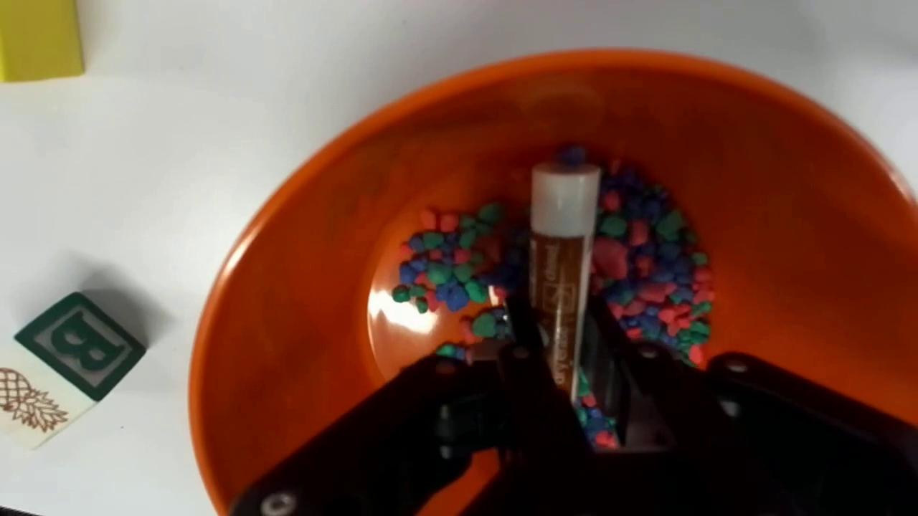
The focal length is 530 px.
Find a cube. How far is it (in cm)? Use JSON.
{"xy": [72, 355], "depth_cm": 16.1}
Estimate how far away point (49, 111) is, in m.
0.151
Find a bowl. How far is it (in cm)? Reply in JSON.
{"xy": [272, 309], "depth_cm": 13.1}
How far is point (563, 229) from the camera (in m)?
0.142
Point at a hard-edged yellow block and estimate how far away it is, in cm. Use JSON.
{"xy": [39, 35], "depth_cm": 13.1}
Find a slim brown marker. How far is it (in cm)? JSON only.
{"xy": [557, 268], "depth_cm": 14.6}
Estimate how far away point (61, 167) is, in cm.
15.8
